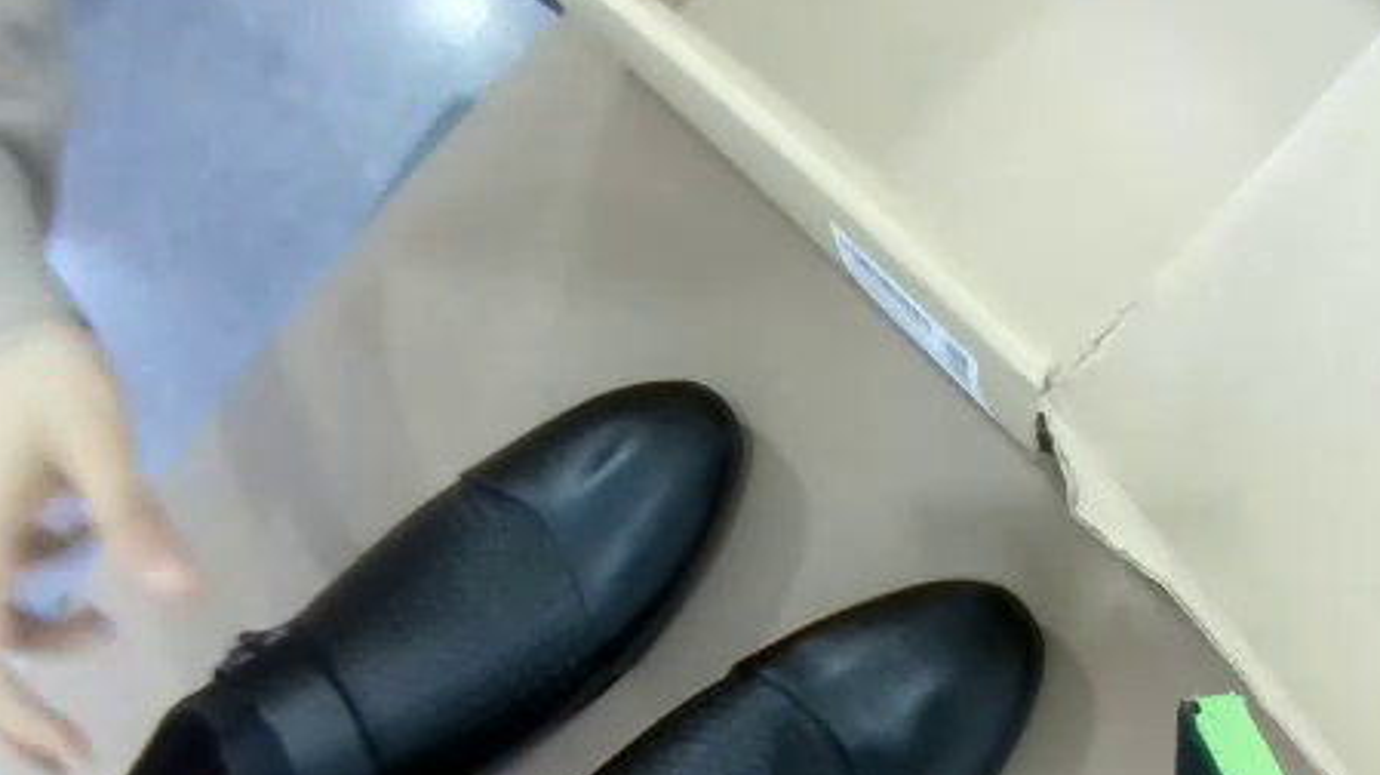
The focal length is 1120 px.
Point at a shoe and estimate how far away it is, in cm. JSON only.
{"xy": [530, 582], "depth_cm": 31.7}
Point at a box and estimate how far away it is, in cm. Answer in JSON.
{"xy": [1129, 50], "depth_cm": 32.7}
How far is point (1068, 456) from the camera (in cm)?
20.8
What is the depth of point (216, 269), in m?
1.624
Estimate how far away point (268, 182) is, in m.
1.603
